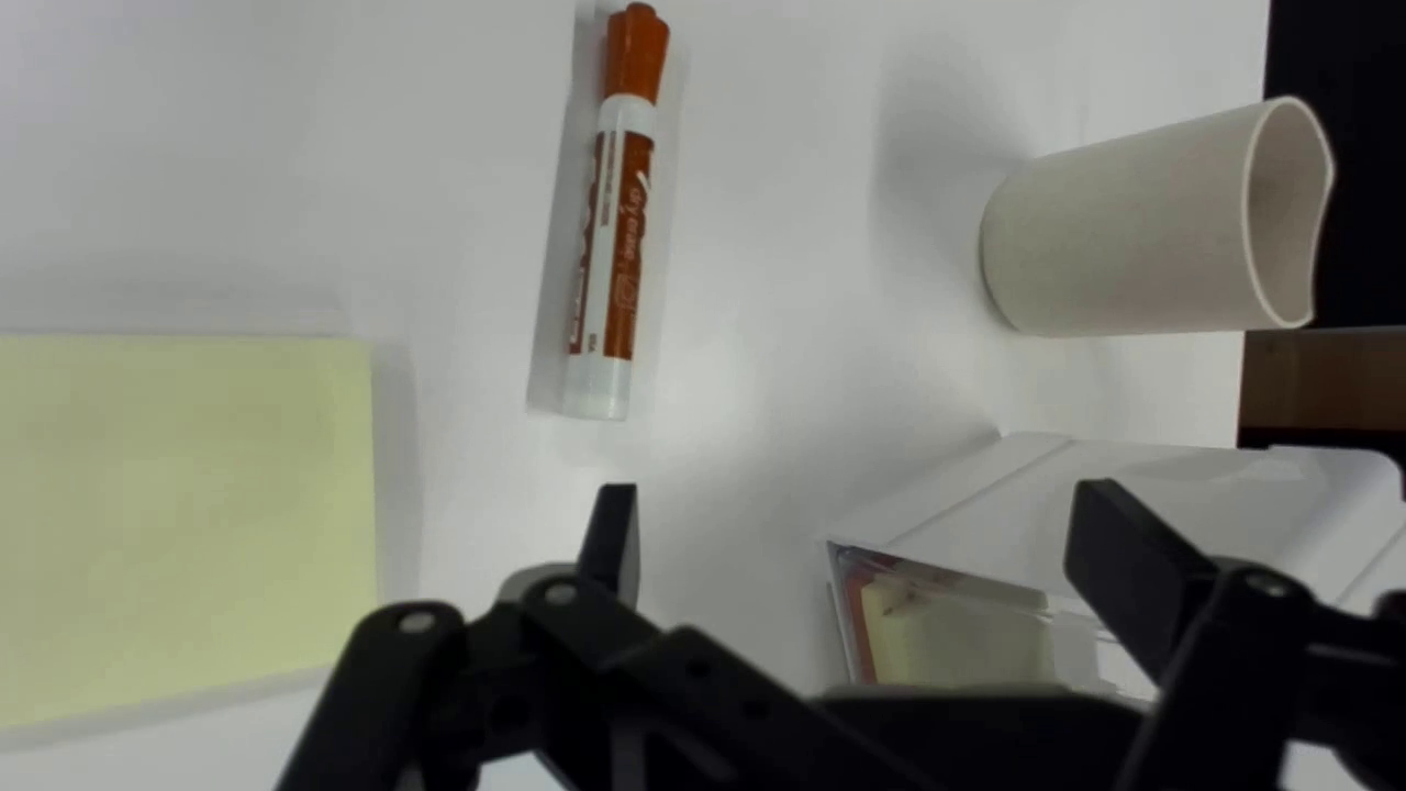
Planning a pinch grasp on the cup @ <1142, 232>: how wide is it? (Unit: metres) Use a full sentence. For the cup @ <1142, 232>, the width is 0.074 m.
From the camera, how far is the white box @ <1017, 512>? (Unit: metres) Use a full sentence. In camera coordinates, the white box @ <1017, 512> has a depth of 0.271 m.
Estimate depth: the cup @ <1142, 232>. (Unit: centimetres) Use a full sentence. The cup @ <1142, 232> sits 28.2 cm from the camera.
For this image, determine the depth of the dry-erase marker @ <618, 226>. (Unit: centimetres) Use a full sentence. The dry-erase marker @ <618, 226> has a depth from the camera of 22.1 cm.
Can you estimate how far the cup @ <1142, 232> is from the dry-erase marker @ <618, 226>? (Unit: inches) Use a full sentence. The distance of the dry-erase marker @ <618, 226> from the cup @ <1142, 232> is about 7.4 in.
